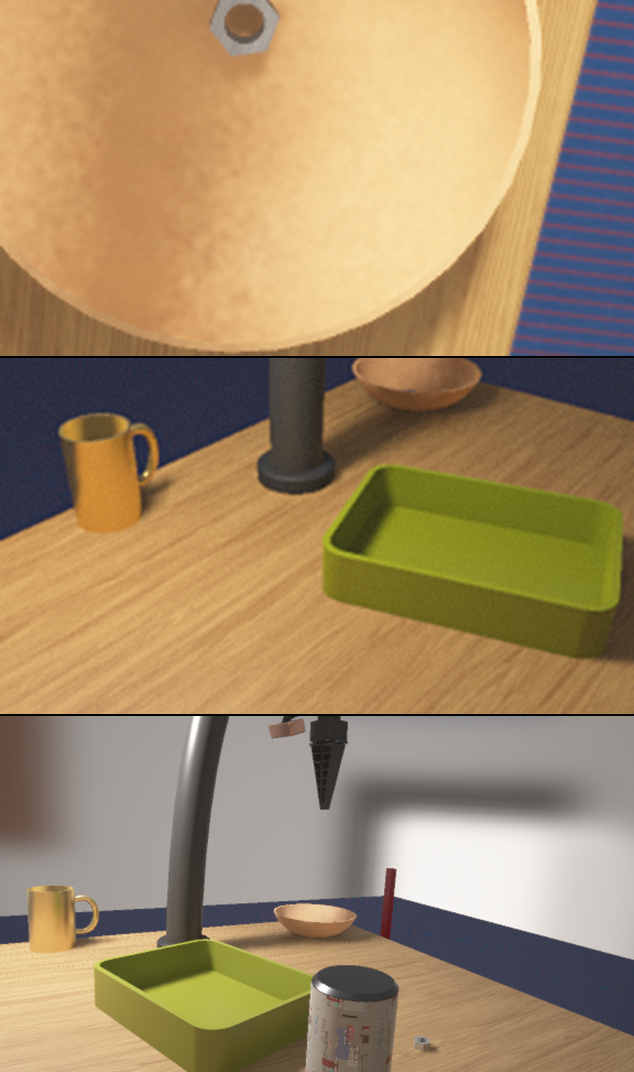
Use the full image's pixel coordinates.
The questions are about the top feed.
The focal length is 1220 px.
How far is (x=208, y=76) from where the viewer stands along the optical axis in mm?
396

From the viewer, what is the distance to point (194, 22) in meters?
0.389

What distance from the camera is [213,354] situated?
1.428ft

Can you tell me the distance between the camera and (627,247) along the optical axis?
1392mm

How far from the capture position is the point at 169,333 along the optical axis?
1.254 ft

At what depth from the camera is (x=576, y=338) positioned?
1428mm
